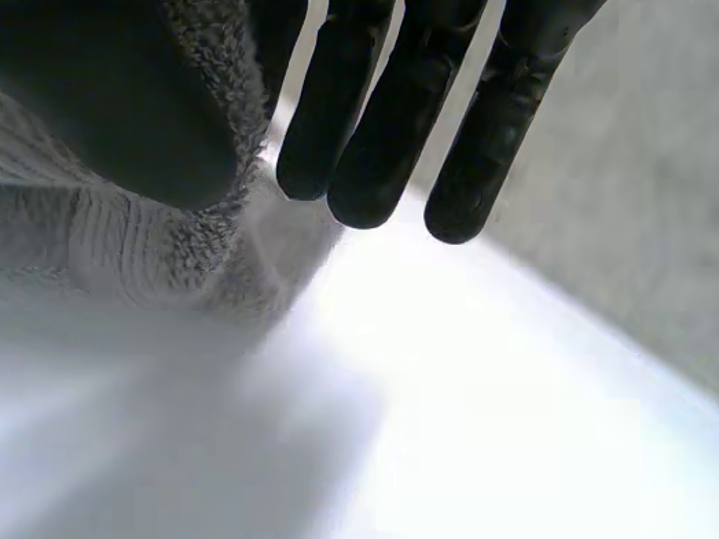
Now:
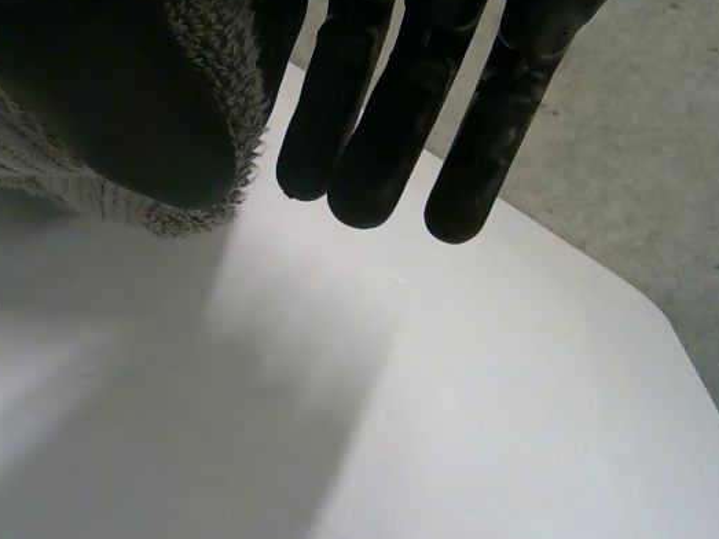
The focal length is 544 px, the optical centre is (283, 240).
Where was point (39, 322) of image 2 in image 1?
out of view
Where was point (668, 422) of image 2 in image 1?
out of view
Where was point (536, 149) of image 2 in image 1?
[703, 310]
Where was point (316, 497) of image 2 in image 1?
out of view
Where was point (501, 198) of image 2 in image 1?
[656, 361]
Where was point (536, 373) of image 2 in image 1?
out of view
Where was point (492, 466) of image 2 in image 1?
out of view
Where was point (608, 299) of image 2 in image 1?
out of view
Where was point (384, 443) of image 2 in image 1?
out of view
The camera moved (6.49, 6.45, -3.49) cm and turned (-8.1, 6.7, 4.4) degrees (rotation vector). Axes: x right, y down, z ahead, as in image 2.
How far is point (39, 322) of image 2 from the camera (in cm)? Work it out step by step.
Same point in image 1: out of view, so can't triangulate
Depth ≈ 17.9 cm
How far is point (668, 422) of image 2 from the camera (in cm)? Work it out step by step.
Same point in image 1: out of view, so can't triangulate
Depth ≈ 36.3 cm
